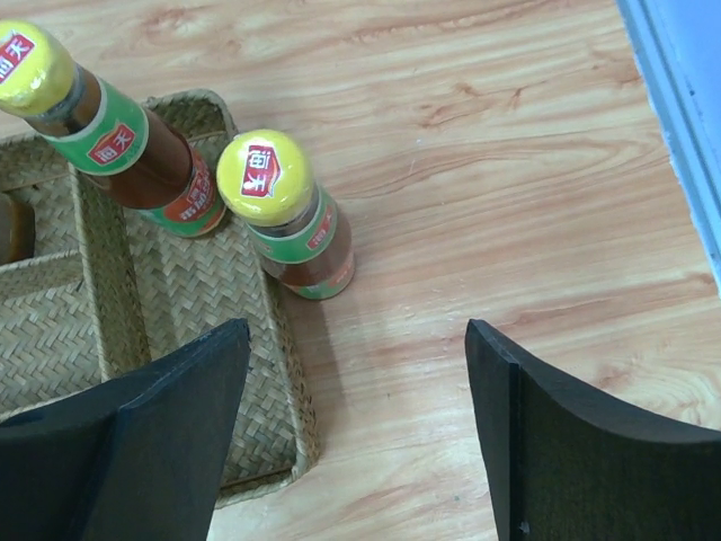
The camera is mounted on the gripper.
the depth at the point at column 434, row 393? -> 33.6cm.
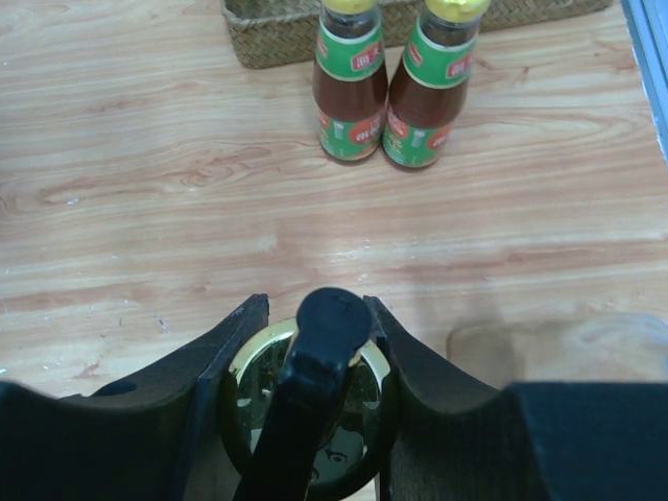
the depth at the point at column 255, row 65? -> 40.8cm.
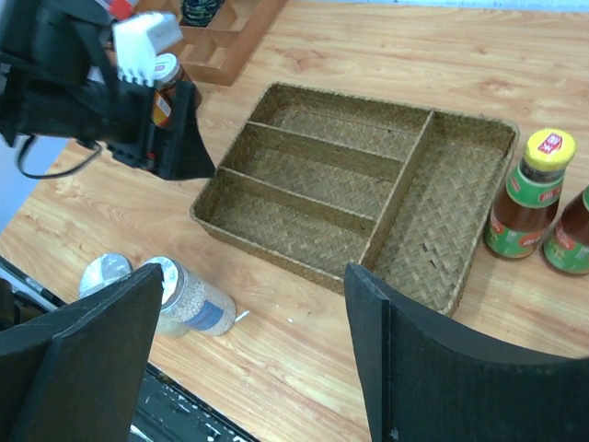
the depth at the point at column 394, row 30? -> 67.2cm.
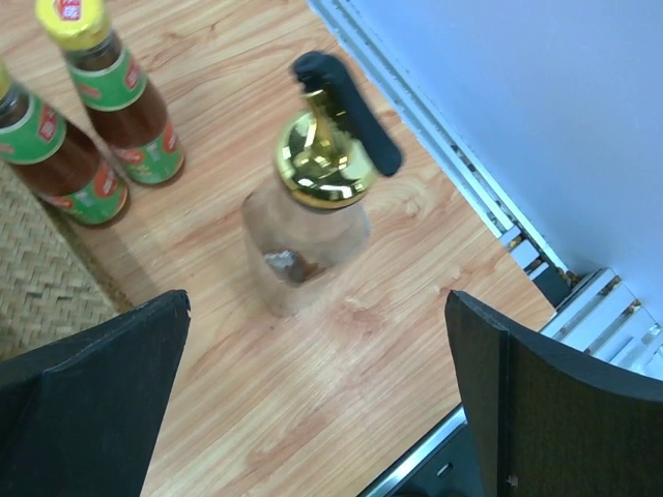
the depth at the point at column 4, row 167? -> 37.9cm.
